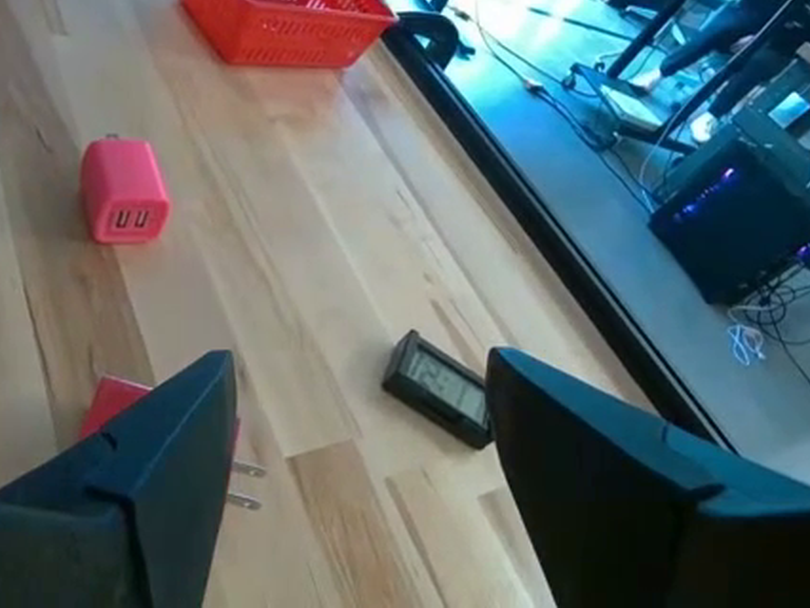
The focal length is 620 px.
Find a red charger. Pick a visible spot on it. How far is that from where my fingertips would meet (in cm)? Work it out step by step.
Where the fingertips would meet: pixel (374, 370), depth ≈ 10.9 cm
Red charger: pixel (126, 192), depth ≈ 28.2 cm
Ahead = object depth - fingertip depth = 28.2 - 10.9 = 17.3 cm
Right of the fingertips ≈ -9.7 cm
Down from the fingertips ≈ -5.2 cm
Straight-line distance = √(ahead² + right² + down²) = √(17.3² + (-9.7)² + (-5.2)²) = 20.5 cm
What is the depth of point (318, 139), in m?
0.44
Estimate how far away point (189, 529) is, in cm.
7.8
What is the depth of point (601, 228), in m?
2.50
